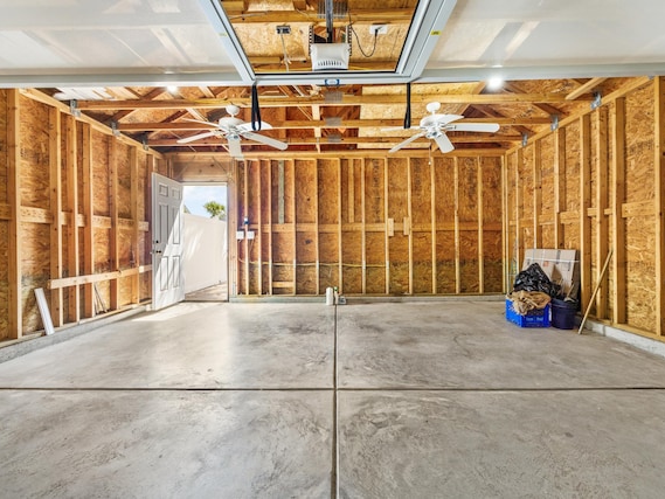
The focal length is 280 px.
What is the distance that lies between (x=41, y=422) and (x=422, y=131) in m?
4.82

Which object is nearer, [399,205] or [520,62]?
[520,62]

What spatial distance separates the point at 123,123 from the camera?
4.78 m

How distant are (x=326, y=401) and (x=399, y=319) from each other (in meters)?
2.70

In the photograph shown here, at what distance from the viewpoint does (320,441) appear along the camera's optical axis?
1.75 meters

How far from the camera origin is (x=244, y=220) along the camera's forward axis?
6217 mm

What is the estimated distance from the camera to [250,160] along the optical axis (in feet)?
20.6

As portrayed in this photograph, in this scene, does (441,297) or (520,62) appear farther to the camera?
(441,297)

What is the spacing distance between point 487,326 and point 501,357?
4.01ft

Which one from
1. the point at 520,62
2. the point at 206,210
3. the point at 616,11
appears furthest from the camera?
the point at 206,210

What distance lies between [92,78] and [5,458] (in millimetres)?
2322

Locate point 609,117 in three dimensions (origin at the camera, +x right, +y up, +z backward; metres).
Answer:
(3.76, 1.79, -3.81)

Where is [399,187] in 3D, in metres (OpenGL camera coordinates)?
(1.48, 1.37, -6.25)

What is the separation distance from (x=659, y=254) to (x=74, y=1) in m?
5.27

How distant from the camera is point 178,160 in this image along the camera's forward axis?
21.1ft

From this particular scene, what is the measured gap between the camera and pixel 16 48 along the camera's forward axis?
62.1 inches

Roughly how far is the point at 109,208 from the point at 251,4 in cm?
417

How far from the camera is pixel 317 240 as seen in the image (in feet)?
20.4

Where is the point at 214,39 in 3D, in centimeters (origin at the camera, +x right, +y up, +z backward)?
(-63, 113, -153)

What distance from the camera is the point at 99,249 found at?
4671 millimetres

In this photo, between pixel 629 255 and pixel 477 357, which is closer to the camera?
pixel 477 357

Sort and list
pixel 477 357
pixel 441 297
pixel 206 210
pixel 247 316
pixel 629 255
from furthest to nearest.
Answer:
pixel 206 210 > pixel 441 297 > pixel 247 316 > pixel 629 255 > pixel 477 357

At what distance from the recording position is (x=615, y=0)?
130 centimetres
